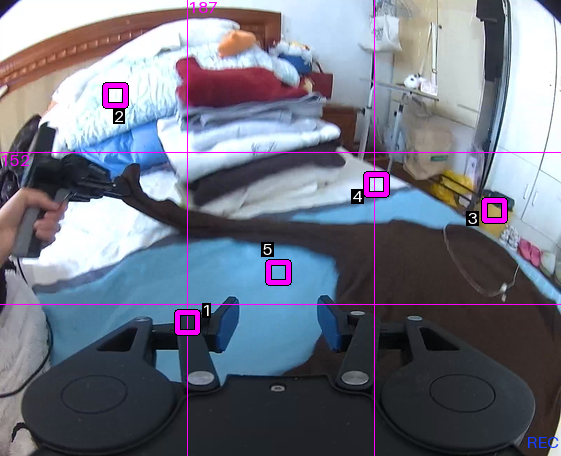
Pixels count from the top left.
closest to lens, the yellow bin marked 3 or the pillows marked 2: The pillows
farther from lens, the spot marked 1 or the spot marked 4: The spot marked 4
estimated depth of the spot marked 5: 369 millimetres
